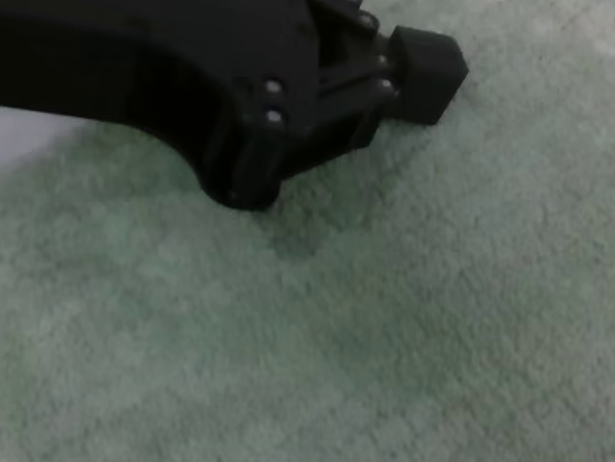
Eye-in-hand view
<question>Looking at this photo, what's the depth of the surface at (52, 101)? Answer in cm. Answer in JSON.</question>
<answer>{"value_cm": 21}</answer>
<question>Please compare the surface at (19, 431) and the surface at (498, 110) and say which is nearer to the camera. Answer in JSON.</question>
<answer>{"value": "surface at (19, 431)"}</answer>
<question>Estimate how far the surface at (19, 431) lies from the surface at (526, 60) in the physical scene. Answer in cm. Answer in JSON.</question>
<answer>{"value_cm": 18}</answer>
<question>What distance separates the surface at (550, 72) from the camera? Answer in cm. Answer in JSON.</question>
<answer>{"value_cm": 28}</answer>
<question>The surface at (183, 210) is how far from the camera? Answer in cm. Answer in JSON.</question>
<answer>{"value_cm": 26}</answer>
